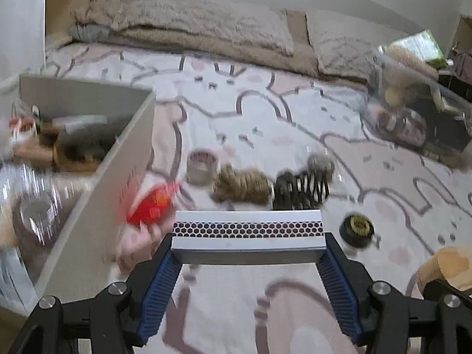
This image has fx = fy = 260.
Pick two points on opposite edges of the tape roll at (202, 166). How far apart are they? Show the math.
True size ≈ 5.3 cm
Edges: (200, 186), (203, 150)
Size in the image = √((203 − 200)² + (186 − 150)²) = 36 px
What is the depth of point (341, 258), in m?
0.093
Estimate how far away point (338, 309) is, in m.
0.081
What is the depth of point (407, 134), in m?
0.578
